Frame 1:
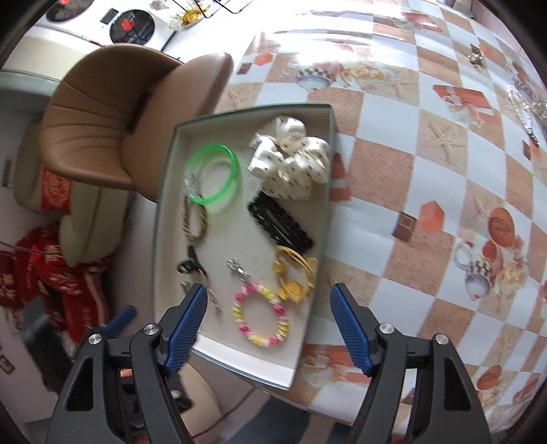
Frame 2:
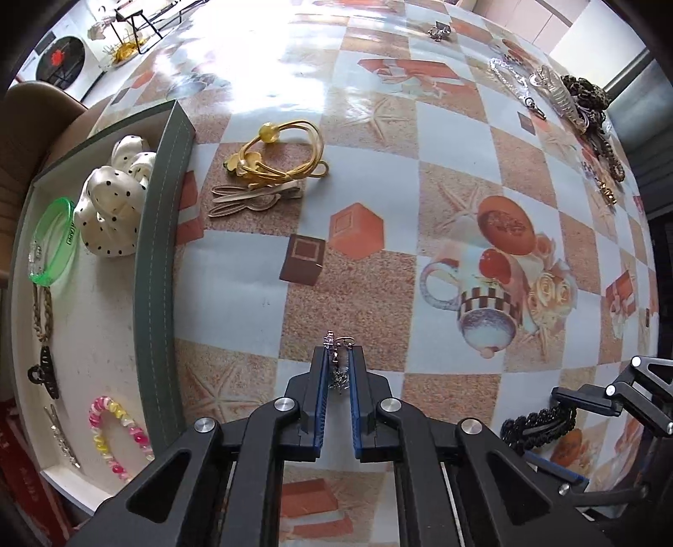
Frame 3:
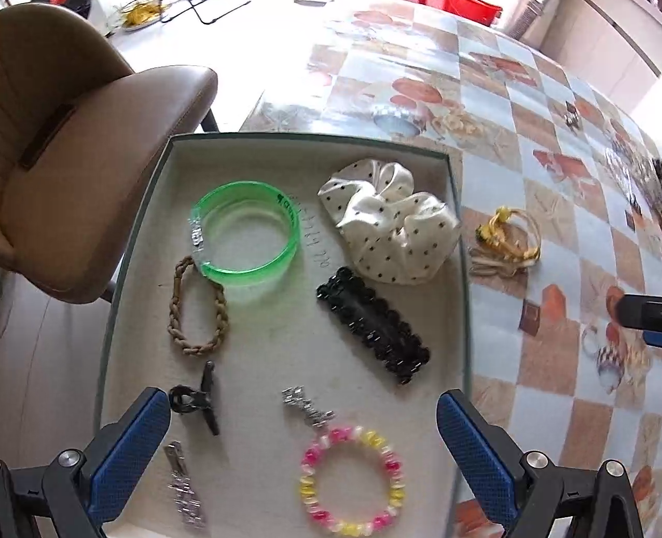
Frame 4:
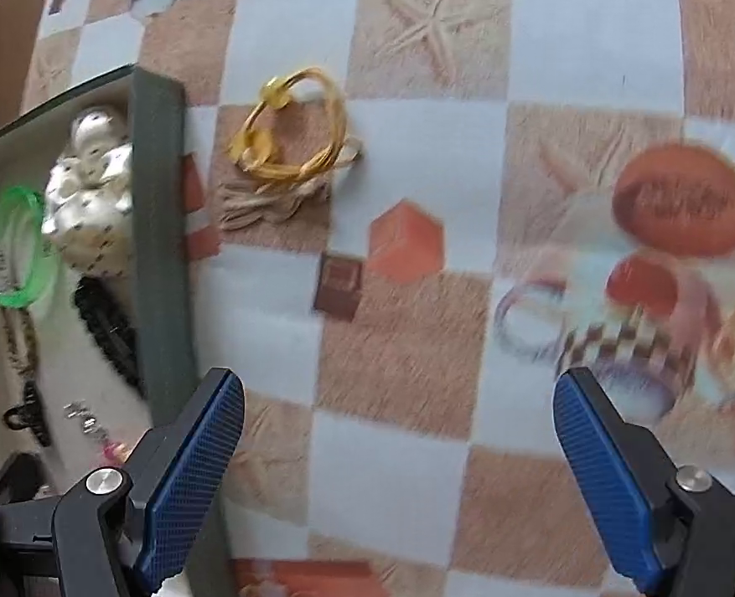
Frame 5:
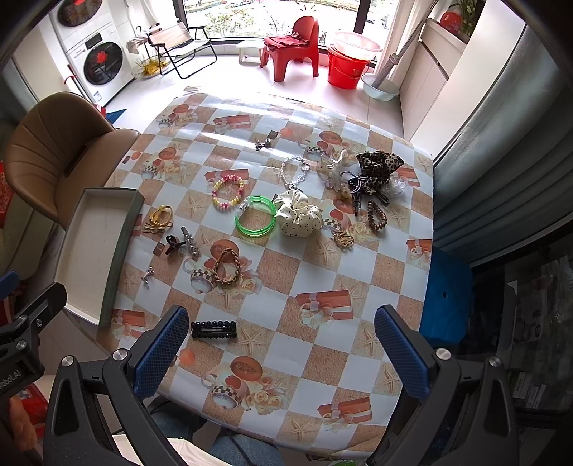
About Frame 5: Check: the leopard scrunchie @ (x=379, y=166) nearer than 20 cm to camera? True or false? False.
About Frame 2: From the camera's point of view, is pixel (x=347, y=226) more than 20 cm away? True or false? False.
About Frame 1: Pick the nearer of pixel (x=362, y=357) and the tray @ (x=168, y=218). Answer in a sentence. Pixel (x=362, y=357) is closest.
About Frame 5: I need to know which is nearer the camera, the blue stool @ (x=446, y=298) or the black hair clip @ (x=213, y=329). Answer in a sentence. The closer one is the black hair clip.
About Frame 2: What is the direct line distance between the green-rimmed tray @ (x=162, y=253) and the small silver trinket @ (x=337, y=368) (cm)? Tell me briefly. approx 11.3 cm
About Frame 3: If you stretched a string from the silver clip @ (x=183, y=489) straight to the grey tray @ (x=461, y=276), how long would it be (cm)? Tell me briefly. Around 21.8 cm.
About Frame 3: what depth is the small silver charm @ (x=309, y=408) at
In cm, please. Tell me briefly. About 17.4 cm from the camera.
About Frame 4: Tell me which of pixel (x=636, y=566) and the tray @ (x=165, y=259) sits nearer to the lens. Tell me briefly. Pixel (x=636, y=566).
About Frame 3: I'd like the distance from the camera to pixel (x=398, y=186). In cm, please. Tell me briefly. Roughly 20.7 cm.
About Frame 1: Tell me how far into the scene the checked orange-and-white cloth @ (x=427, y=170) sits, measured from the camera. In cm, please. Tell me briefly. Looks like 15.9 cm.
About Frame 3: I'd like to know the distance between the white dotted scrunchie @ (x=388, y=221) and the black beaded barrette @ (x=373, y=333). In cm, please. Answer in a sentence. That's roughly 6.7 cm.
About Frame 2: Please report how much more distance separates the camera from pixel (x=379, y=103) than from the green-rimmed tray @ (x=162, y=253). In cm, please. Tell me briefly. 3.6 cm.
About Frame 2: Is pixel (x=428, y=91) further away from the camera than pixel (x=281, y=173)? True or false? True.
